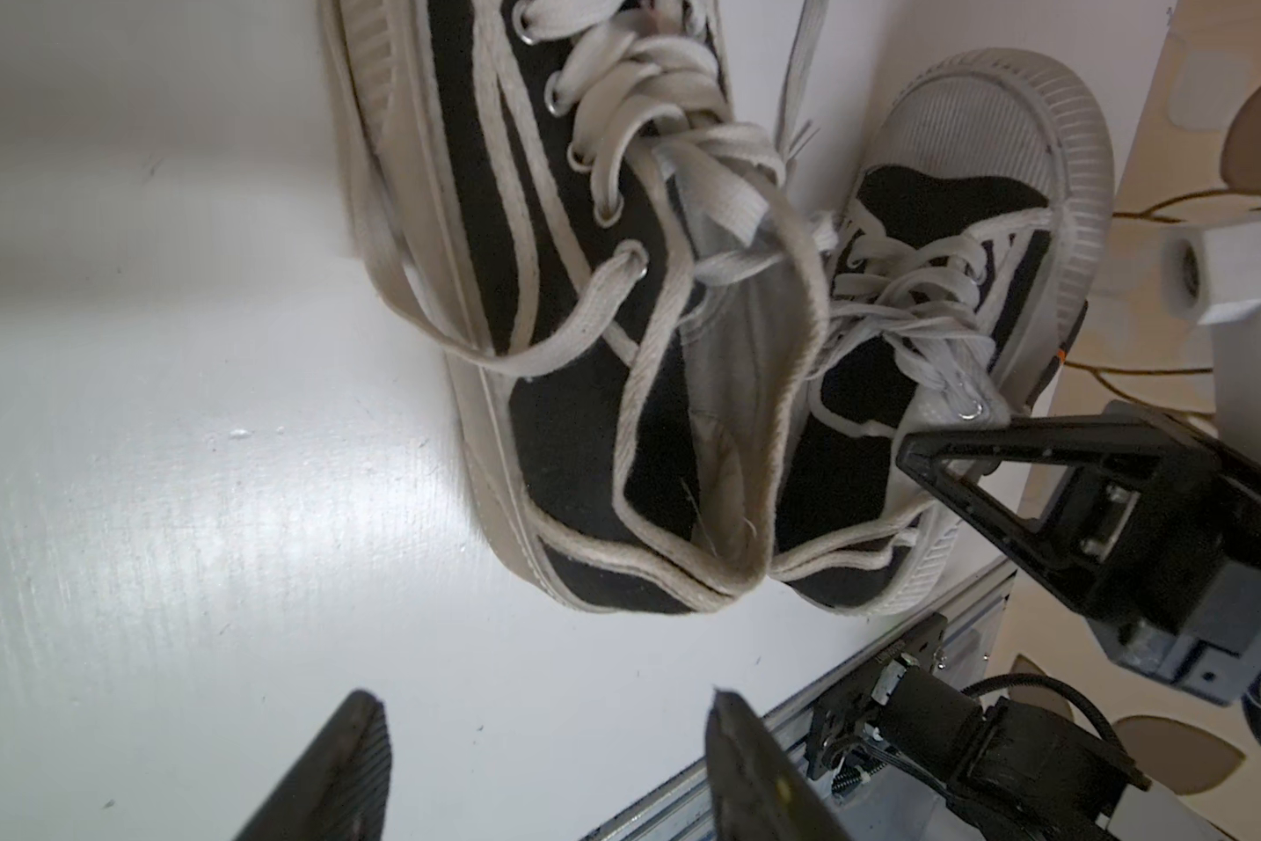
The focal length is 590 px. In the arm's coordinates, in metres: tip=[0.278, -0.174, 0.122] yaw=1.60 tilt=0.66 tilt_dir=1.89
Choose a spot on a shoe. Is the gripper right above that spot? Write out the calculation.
Shoe: at (984, 129)
Where the gripper would land: (336, 480)
Offset right in the picture ≈ 0.253 m
Offset up in the picture ≈ 0.101 m
Picture right, in the arm's axes = (cos(yaw), sin(yaw)) = (cos(1.60), sin(1.60)) = (-0.029, 1.000)
Picture up, in the arm's axes = (-sin(yaw), cos(yaw)) = (-1.000, -0.029)
Move = offset right * picture right + offset up * picture up = 0.253 * (-0.029, 1.000) + 0.101 * (-1.000, -0.029) = (-0.108, 0.250) m
Target = tip + move = (0.278, -0.174) + (-0.108, 0.250) = (0.170, 0.076) m
Length of the move = sqrt((-0.108)^2 + 0.250^2) = 0.272 m
Lined up (within 0.02 m)? 0.272 >= 0.02, so no
